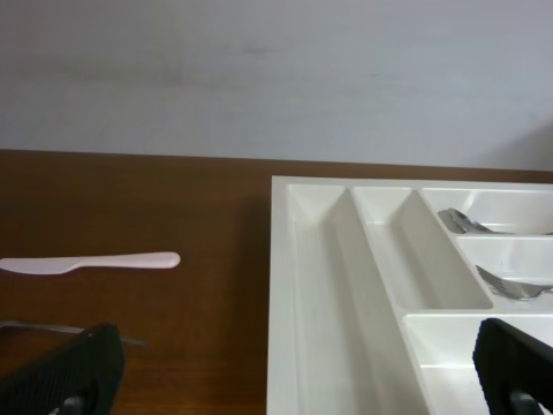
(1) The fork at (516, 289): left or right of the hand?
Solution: right
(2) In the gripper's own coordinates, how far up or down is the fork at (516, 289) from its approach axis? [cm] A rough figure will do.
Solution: down: 17cm
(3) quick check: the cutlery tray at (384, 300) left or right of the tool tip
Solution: right
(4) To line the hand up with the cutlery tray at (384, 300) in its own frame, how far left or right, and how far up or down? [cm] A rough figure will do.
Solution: right: 7cm, then down: 12cm
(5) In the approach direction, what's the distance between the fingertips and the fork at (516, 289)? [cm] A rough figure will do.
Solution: approx. 23cm
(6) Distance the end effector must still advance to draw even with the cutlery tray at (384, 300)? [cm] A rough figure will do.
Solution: approx. 16cm
